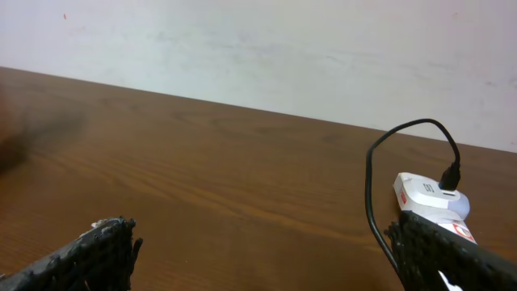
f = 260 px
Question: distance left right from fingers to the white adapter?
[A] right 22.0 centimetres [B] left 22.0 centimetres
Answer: A

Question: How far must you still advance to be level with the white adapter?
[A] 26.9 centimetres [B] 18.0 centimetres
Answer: B

